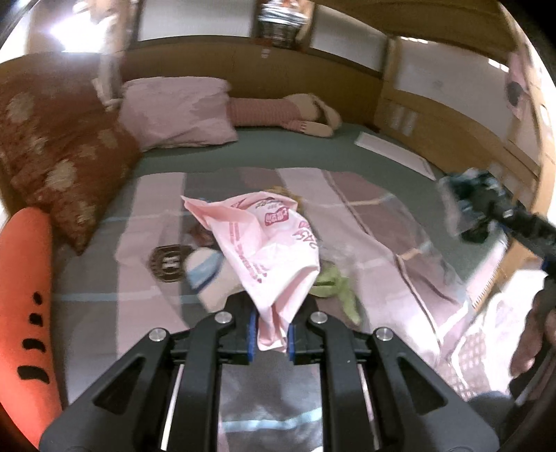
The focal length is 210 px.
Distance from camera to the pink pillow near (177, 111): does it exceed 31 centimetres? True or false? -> true
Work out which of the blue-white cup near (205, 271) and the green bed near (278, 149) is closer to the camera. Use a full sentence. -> For the blue-white cup near (205, 271) versus the green bed near (278, 149), closer to the camera is the blue-white cup.
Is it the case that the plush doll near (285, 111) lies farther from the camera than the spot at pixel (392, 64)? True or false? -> false
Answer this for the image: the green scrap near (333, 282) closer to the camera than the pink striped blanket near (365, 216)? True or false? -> true
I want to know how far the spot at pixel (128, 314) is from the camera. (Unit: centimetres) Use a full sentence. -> From where the picture was taken, the spot at pixel (128, 314) is about 24.9 centimetres away.
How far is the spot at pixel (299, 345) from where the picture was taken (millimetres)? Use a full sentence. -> The spot at pixel (299, 345) sits 64 millimetres from the camera.
